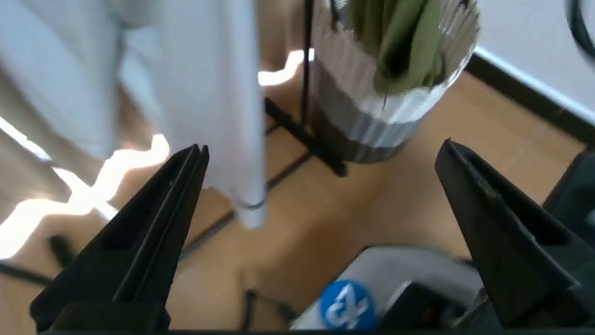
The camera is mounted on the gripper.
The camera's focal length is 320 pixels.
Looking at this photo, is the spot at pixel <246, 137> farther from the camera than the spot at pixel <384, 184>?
No

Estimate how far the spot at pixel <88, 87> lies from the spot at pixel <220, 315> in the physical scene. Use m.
0.588m

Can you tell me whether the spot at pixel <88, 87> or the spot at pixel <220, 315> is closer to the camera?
The spot at pixel <88, 87>

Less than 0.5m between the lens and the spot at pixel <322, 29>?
No

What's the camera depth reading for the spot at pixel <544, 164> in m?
1.047m

